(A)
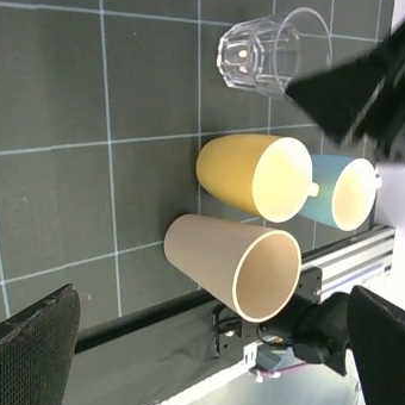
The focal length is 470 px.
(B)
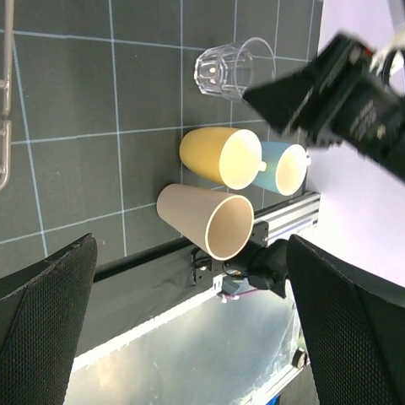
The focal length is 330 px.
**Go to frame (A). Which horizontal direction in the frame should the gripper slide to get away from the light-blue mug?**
left

